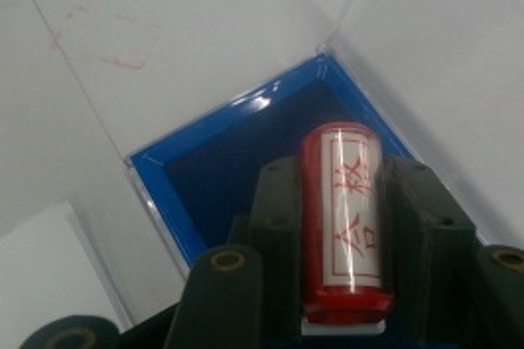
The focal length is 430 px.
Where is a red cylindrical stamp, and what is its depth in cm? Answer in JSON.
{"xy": [347, 298], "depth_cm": 8.2}
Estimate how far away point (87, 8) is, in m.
0.190
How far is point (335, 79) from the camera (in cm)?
15.9
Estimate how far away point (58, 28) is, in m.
0.186
